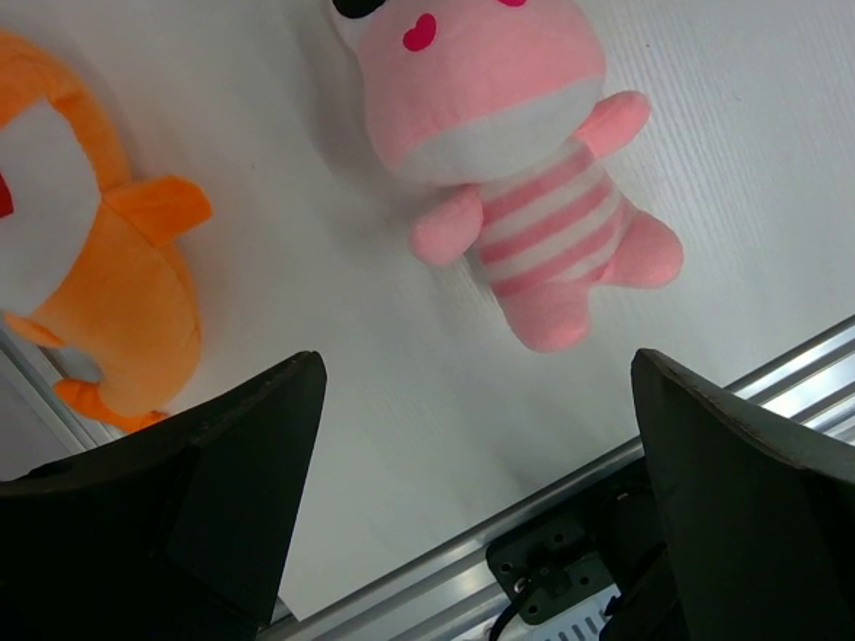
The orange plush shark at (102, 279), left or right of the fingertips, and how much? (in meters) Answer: left: 0.160
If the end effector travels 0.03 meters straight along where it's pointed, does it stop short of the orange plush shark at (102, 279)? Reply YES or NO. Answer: YES
